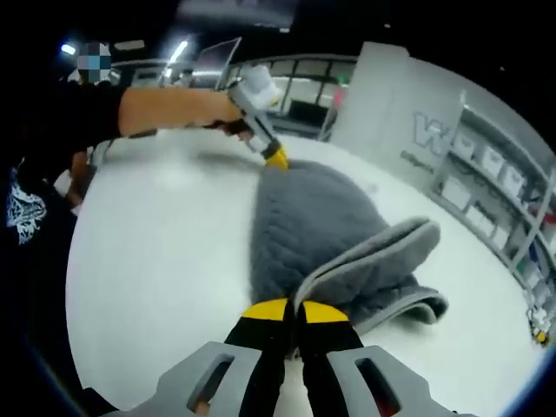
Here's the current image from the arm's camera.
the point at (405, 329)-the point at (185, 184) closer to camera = point at (405, 329)
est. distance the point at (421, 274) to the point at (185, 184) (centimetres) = 36
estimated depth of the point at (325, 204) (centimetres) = 23
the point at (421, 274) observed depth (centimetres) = 20
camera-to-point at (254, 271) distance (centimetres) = 14
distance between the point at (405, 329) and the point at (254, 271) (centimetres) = 15
